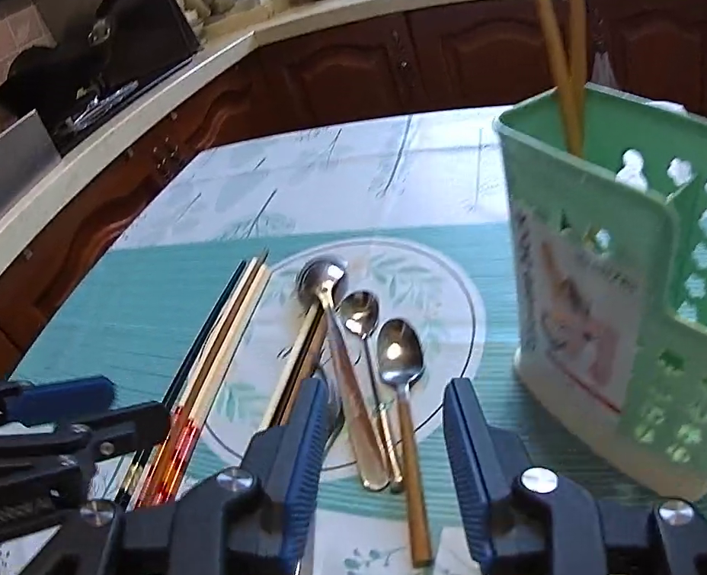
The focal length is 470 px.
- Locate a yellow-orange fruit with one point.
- I can't spot any yellow-orange fruit.
- Locate a mint-green plastic utensil holder with one point.
- [673, 323]
- Depth estimate for the pale L-shaped worktop @ [305, 11], please. Reply in plain English.
- The distance from the camera to the pale L-shaped worktop @ [305, 11] is 92.2 cm.
- Tell me: the point at [667, 255] or the point at [182, 540], which is nearer the camera? Reply in plain English.
- When the point at [667, 255] and the point at [182, 540] are compared by distance to the camera, the closer is the point at [182, 540].
